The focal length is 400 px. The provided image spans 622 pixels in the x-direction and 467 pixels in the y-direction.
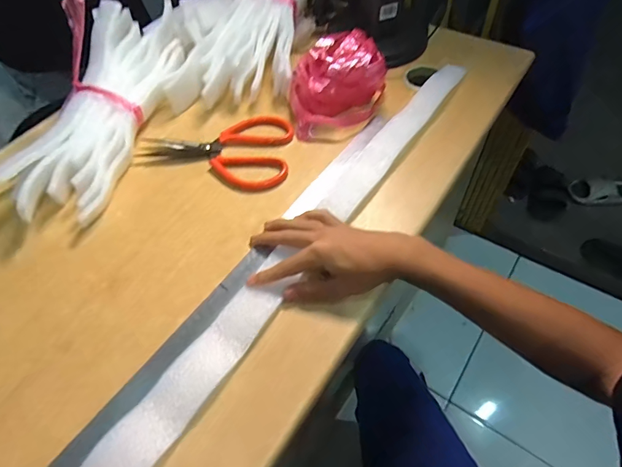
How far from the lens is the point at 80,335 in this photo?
405 millimetres

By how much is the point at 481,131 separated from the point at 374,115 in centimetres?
14.8

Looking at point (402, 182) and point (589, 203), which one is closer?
point (402, 182)

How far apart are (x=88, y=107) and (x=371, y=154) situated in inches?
14.72

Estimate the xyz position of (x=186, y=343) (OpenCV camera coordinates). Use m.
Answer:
(-0.126, 0.111, 0.399)

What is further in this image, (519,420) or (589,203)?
(589,203)

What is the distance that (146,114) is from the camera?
0.558 metres

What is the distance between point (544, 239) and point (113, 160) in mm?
1297

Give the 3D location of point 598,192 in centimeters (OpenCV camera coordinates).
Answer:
(108.5, -15.4, 149.5)

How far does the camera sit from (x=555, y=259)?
1.271 meters

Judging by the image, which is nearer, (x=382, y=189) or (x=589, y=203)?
(x=382, y=189)

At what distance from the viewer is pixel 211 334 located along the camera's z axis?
387mm

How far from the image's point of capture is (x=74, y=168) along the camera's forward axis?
49.3 centimetres

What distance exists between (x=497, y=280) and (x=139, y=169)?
0.458m

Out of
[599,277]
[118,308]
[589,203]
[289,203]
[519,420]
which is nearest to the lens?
[118,308]

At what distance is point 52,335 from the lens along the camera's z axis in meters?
0.406

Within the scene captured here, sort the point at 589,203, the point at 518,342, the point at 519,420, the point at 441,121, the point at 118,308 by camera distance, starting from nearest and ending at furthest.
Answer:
the point at 518,342
the point at 118,308
the point at 441,121
the point at 519,420
the point at 589,203

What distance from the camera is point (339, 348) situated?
37.4cm

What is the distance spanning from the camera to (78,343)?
0.400 m

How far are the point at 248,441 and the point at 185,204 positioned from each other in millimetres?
283

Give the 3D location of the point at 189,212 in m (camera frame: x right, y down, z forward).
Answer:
(-0.150, -0.025, 0.488)

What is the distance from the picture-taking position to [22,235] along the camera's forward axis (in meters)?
0.492

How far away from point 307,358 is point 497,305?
0.601ft
